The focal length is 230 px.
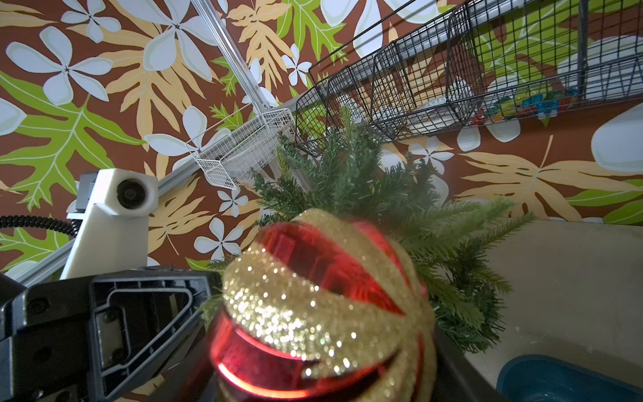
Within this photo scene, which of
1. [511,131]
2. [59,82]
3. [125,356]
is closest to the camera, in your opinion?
[125,356]

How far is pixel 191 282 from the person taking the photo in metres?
0.13

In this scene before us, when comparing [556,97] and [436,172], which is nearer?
[556,97]

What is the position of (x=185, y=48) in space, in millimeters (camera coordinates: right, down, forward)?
(-377, -397, 630)

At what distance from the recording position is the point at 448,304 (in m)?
0.17

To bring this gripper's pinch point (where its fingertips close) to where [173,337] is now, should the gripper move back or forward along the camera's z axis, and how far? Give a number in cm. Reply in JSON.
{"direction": "forward", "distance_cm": 3.0}

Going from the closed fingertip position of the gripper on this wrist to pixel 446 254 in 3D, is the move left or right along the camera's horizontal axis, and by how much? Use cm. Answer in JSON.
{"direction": "right", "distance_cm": 9.2}

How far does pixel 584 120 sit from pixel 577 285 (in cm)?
23.8

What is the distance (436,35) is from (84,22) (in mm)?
730

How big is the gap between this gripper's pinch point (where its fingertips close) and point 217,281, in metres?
0.07

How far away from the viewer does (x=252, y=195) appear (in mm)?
775

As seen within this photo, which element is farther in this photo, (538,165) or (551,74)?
(538,165)

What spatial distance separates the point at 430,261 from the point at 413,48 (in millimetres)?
366

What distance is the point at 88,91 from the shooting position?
50.3 centimetres

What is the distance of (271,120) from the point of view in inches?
28.84

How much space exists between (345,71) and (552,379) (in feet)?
1.82

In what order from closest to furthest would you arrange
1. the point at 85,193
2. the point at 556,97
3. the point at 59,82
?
1. the point at 85,193
2. the point at 556,97
3. the point at 59,82

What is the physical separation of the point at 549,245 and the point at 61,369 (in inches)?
24.69

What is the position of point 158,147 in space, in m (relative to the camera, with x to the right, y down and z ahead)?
(-0.424, -0.128, 0.592)

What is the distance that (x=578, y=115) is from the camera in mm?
346

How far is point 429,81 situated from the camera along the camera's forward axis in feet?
1.42

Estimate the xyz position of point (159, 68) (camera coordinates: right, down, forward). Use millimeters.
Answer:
(-422, -323, 590)

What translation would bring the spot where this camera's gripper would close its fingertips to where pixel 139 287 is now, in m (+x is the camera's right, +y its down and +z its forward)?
(-0.106, -0.003, 0.036)

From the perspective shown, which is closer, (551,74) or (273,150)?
(551,74)

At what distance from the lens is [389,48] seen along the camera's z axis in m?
0.41

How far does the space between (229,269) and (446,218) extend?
0.18m

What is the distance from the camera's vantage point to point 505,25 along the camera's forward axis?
1.070ft
